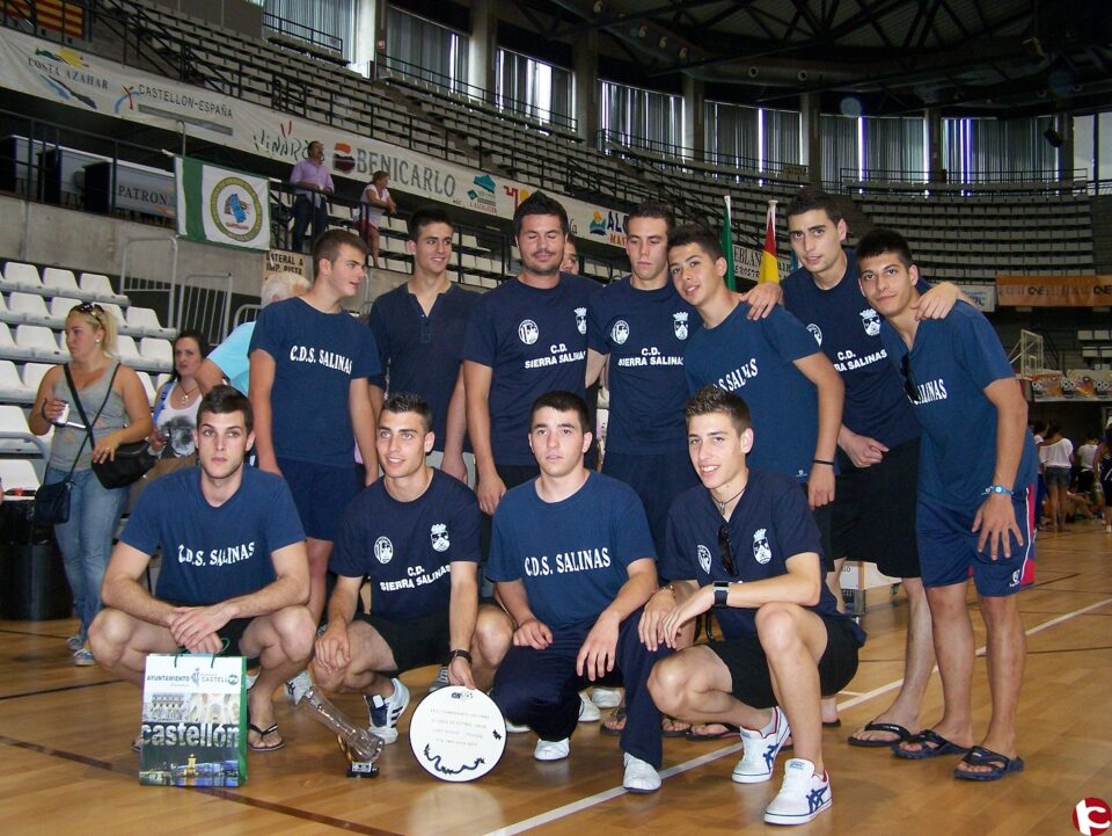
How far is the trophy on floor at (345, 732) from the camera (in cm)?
321.1
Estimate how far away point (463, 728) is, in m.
3.154
